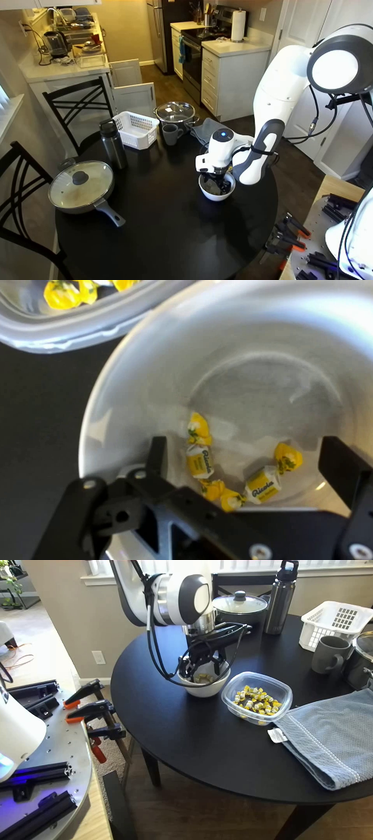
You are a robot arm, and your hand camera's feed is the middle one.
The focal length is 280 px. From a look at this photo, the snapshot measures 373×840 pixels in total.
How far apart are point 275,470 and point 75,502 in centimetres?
12.5

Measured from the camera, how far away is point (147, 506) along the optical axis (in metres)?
0.111

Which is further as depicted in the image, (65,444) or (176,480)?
(65,444)

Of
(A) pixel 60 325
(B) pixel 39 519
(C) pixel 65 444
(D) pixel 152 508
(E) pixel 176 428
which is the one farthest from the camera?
(B) pixel 39 519

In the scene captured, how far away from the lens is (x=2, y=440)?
0.680 feet

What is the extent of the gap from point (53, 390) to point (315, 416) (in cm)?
17.0

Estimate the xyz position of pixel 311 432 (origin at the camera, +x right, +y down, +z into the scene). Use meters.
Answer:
(0.077, 0.008, 0.175)

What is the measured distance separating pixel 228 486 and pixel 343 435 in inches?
3.02

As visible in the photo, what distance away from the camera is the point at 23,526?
22.7 cm

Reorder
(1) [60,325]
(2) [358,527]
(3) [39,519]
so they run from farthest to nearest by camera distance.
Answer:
(3) [39,519], (1) [60,325], (2) [358,527]

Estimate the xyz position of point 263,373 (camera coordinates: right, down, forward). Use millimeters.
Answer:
(46, -28, 169)

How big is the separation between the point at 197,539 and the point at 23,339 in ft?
0.392

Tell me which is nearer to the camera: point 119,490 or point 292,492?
point 119,490

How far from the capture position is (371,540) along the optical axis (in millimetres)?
71

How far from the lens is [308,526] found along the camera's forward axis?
0.287 ft

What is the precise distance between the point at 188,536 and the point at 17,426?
17.1cm

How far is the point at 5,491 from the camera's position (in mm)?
219

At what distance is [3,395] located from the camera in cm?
19.7

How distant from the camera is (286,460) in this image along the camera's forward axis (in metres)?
0.176

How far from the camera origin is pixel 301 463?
179 millimetres

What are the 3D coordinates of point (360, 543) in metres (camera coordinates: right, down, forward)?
(0.043, 0.031, 0.070)

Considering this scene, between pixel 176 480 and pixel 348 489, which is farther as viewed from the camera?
pixel 176 480

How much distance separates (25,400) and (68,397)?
0.031 metres
